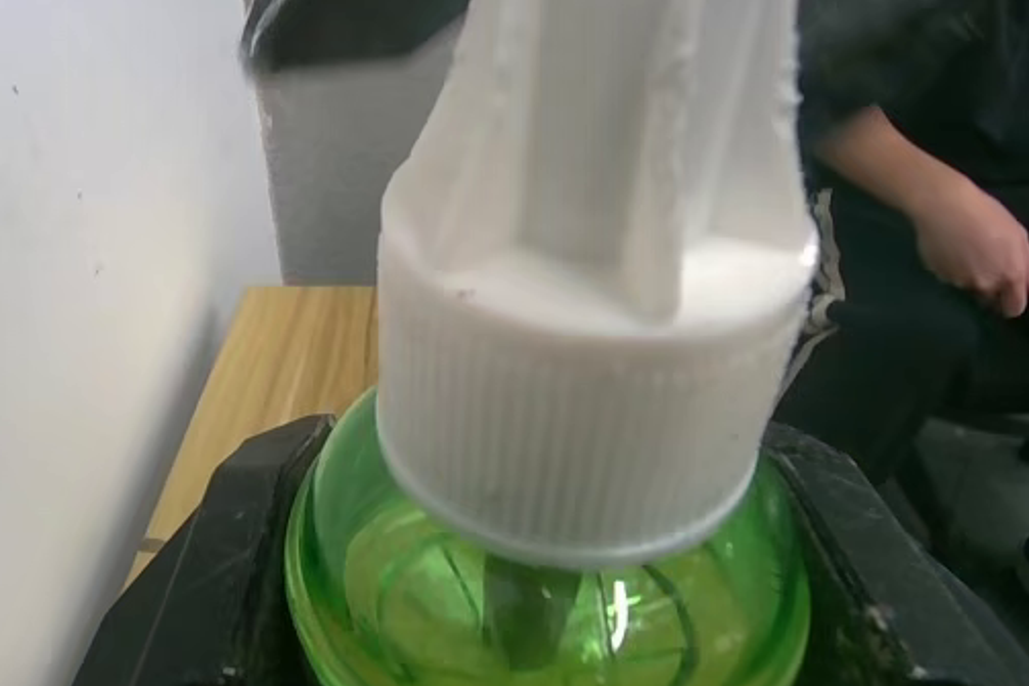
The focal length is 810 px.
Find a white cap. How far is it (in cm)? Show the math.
Location: (600, 240)
Endpoints: (383, 222), (809, 222)
Size in pixels = 809 - 383 = 426 px
True size ≈ 3.0 cm
Distance = focal length * true size / size in pixels = 810 * 3.0 / 426 = 5.7 cm
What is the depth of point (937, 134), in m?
0.851
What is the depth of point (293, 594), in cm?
6.4
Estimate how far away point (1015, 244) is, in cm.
76.3
